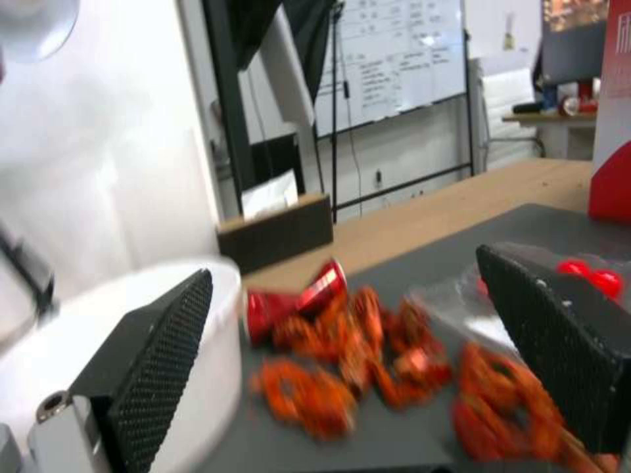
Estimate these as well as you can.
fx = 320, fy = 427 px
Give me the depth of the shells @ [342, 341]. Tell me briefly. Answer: Maybe 33.1 cm.
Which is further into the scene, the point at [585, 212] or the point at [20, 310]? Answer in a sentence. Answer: The point at [20, 310], it's more distant.
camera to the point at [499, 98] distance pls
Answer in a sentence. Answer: I'd say 188.1 cm.
